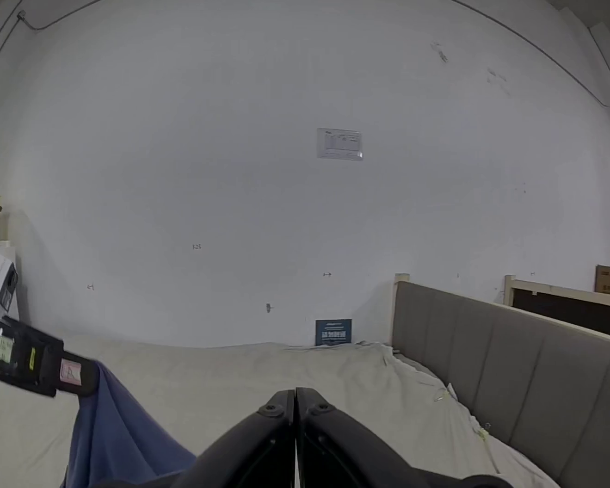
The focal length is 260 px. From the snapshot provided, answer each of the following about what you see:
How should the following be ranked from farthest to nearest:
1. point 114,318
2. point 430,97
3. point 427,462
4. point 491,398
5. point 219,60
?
point 430,97 → point 219,60 → point 114,318 → point 491,398 → point 427,462

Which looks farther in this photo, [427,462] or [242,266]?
[242,266]

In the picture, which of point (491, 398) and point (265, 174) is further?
point (265, 174)

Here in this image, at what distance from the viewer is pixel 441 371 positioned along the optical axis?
67.9cm

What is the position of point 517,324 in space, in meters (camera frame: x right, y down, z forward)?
(0.469, 0.158, 0.436)

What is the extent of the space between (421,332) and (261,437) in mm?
942

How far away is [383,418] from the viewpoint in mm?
542

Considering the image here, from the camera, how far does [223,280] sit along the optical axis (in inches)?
45.96

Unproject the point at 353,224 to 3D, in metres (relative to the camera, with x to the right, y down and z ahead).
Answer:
(0.231, -0.097, 1.240)

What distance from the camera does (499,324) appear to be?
0.490 m

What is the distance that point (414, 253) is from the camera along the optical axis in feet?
4.162

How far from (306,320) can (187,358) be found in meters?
0.565

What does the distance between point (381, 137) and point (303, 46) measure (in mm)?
696

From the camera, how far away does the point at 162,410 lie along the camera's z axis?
1.773 feet

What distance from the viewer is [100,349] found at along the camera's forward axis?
0.874m

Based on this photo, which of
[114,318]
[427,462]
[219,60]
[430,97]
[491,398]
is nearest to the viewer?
[427,462]

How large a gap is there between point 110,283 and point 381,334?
56.16 inches

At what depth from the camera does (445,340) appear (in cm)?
70.3

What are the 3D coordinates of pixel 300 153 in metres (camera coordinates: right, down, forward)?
(-0.021, -0.437, 1.223)

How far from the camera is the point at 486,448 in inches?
13.87

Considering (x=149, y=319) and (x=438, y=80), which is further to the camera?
(x=438, y=80)

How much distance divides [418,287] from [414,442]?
614 millimetres

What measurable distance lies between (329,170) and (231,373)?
3.209 ft
